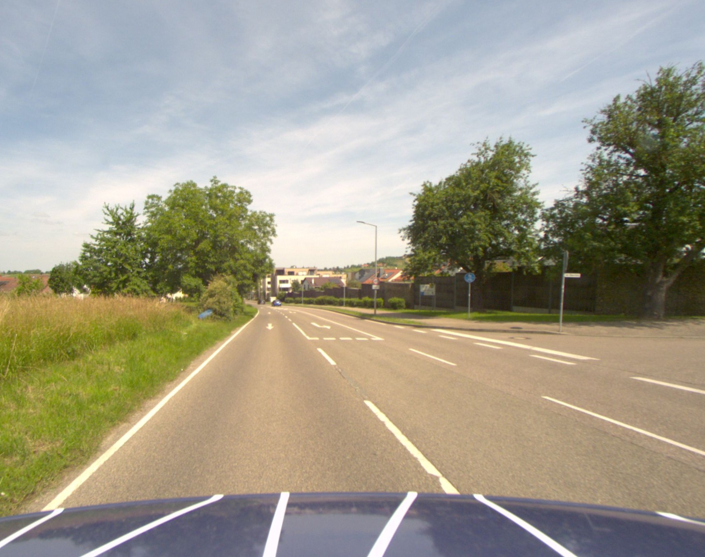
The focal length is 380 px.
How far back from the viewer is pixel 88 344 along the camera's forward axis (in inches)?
282

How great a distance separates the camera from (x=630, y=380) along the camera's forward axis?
9.02 meters

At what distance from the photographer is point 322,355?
1068cm

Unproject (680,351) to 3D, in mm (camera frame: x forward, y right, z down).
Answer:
(13861, 10082, 2382)

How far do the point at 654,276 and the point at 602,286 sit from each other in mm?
5476

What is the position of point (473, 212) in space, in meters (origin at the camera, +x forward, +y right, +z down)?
(27.37, 7.62, -4.31)

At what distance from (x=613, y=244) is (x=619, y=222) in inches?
113

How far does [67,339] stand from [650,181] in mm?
23247

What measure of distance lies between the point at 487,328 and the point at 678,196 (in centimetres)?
997

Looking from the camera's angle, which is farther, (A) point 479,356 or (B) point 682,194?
(B) point 682,194

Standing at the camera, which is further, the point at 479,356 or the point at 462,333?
the point at 462,333

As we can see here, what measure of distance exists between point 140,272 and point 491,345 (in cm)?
2582

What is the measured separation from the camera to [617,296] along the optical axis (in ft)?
82.7

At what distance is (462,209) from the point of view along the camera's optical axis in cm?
2691

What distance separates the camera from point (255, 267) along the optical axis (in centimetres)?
3143

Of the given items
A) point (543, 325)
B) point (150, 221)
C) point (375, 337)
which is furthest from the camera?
point (150, 221)

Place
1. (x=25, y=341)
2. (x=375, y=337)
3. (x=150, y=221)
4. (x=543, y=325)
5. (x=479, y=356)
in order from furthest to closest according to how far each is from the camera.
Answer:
(x=150, y=221), (x=543, y=325), (x=375, y=337), (x=479, y=356), (x=25, y=341)

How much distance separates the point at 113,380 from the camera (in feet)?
20.7

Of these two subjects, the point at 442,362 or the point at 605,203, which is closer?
the point at 442,362

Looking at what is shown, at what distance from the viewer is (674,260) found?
20293 mm

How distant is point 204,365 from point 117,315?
2.75 m

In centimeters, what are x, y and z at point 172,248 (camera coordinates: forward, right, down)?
(2707, -1393, -233)

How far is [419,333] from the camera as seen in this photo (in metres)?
19.0
